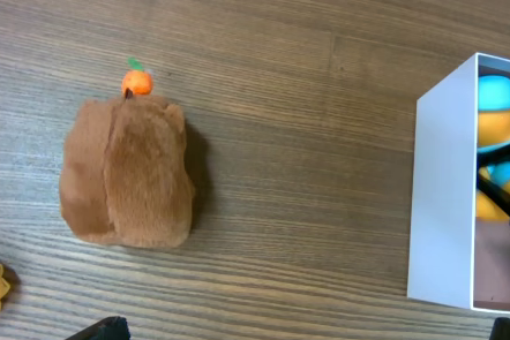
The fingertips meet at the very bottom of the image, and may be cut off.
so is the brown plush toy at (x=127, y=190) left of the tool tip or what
yes
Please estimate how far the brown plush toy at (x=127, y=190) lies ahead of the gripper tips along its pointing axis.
5.1 inches
